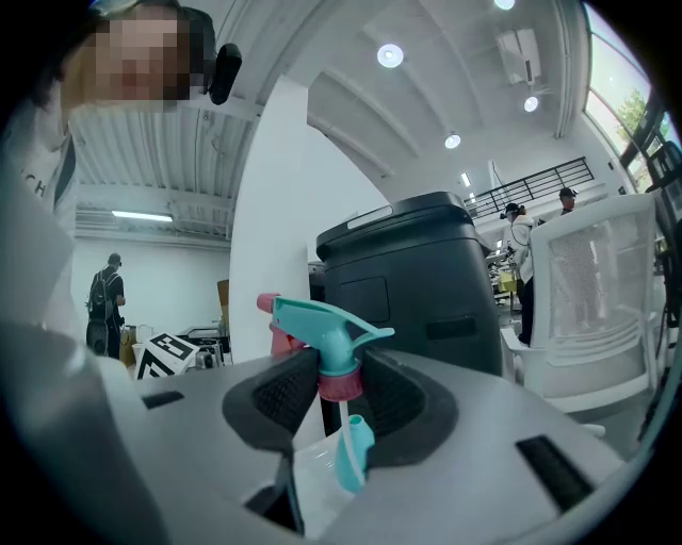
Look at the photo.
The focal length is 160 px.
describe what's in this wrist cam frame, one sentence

A teal and pink spray bottle head sits between the gripper's dark jaws, with a large dark lidded bin, a white mesh chair and several people behind it in a bright, high-ceilinged workspace.

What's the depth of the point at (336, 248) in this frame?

The point at (336, 248) sits about 53.7 cm away.

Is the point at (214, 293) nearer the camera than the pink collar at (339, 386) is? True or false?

false

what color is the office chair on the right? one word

White

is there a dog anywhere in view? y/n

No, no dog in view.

